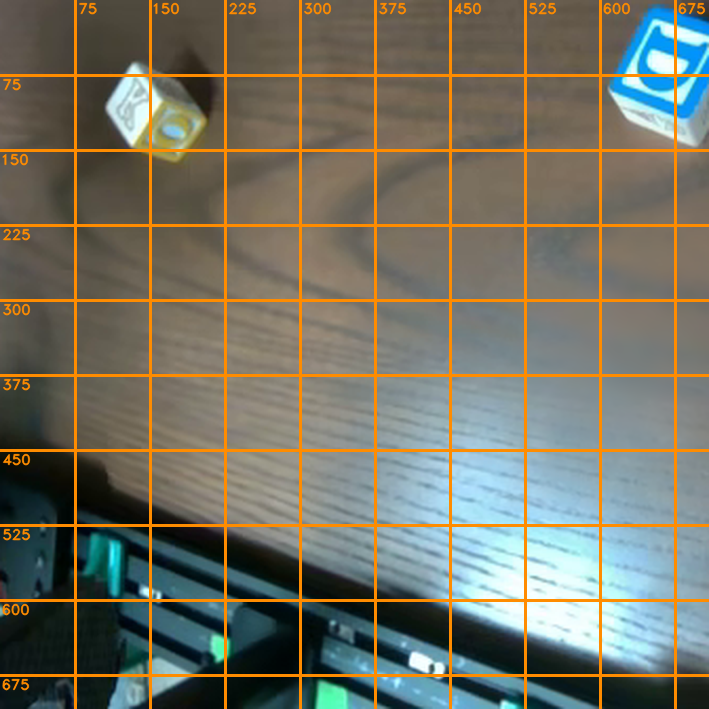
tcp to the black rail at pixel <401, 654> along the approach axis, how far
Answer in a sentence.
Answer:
To be level with the black rail at pixel <401, 654>, the gripper must still advance 13.7 centimeters.
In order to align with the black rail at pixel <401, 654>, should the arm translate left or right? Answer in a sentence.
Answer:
The black rail at pixel <401, 654> is positioned to the gripper's left.
